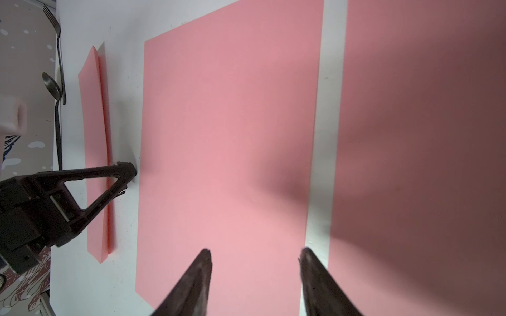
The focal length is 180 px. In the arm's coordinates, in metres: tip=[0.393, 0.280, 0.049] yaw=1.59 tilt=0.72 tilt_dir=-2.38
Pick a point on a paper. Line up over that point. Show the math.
Paper: at (230, 69)
Going straight down, the gripper lands at: (280, 234)
Gap right in the picture ≈ -0.044 m
Gap up in the picture ≈ 0.120 m
Picture right, in the arm's axes = (cos(yaw), sin(yaw)) = (cos(1.59), sin(1.59)) = (-0.019, 1.000)
Picture up, in the arm's axes = (-sin(yaw), cos(yaw)) = (-1.000, -0.019)
Move = gap right * picture right + gap up * picture up = -0.044 * (-0.019, 1.000) + 0.120 * (-1.000, -0.019) = (-0.119, -0.046) m
New position = tip + move = (0.393, 0.280) + (-0.119, -0.046) = (0.274, 0.234) m
Distance to move = sqrt((-0.119)^2 + (-0.046)^2) = 0.128 m
Lined up before the move (within 0.02 m)? 0.128 >= 0.02, so no
